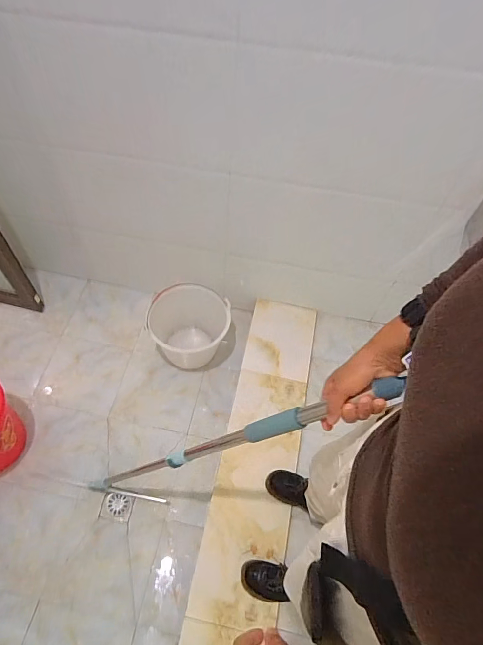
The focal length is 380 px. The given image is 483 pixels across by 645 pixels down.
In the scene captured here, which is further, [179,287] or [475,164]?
[179,287]

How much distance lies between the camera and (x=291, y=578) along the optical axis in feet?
1.97

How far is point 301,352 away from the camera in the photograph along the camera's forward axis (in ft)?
4.73

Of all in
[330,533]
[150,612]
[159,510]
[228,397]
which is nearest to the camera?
[330,533]

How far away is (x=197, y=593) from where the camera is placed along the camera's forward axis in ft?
2.96

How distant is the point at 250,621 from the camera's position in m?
0.88

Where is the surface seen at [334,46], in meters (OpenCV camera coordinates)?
(0.196, -0.577, 0.962)

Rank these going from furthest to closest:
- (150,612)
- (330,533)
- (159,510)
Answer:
(159,510) → (150,612) → (330,533)

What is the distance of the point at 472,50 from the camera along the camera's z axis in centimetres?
90.6

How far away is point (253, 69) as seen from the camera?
1.01 metres

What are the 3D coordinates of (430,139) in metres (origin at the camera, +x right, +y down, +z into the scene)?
(0.437, -0.409, 1.015)

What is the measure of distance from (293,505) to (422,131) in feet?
3.37

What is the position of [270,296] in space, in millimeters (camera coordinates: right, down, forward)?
(109, -80, 1549)

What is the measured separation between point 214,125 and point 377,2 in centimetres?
41.9

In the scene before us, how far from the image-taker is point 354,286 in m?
1.44

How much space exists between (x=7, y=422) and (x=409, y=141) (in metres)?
1.34

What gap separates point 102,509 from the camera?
3.586 ft

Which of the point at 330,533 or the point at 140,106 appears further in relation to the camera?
the point at 140,106

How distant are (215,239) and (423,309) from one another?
1.01m

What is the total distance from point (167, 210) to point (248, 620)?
123.8 cm

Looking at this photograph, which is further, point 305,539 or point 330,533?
point 305,539

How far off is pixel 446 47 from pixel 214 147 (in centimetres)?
55.3

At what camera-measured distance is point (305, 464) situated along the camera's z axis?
114.0 centimetres
